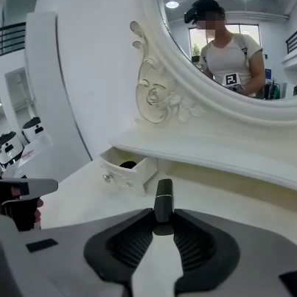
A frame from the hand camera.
Is the drawer near (120, 175) nearer to the camera than the black tube near (163, 199), or the other way round?
the black tube
Estimate the camera's range to the surface at (101, 188).
about 285 millimeters
Is the separation between the surface at (222, 216) and the camera under 70 millimeters? Answer yes or no.
no
